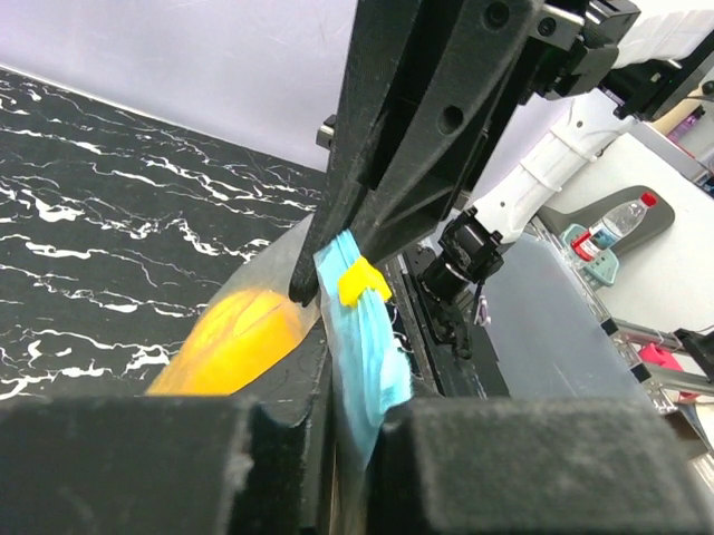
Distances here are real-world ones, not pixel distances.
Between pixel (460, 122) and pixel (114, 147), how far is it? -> around 52.6 centimetres
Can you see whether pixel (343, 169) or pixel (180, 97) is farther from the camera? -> pixel (180, 97)
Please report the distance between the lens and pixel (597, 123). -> around 47.1 centimetres
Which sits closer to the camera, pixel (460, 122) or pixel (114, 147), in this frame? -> pixel (460, 122)
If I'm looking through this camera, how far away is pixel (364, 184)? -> around 15.8 centimetres
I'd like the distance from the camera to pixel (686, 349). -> around 98.4 centimetres
